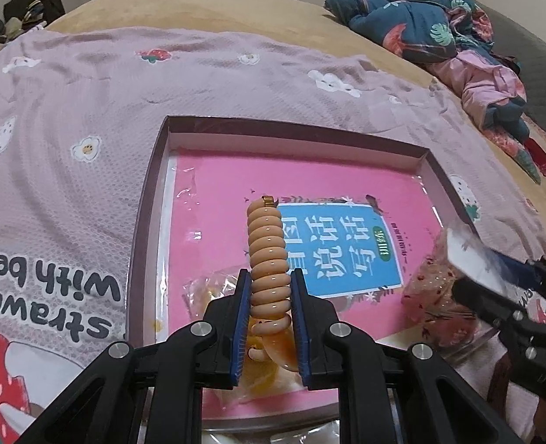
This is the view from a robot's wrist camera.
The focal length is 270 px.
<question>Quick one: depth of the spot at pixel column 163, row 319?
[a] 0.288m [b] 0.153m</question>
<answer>[b] 0.153m</answer>
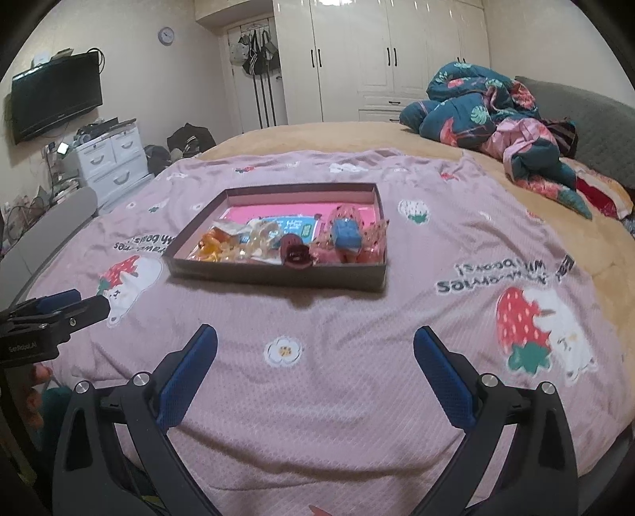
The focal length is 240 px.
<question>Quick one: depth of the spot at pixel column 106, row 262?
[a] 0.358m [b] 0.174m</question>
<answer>[a] 0.358m</answer>
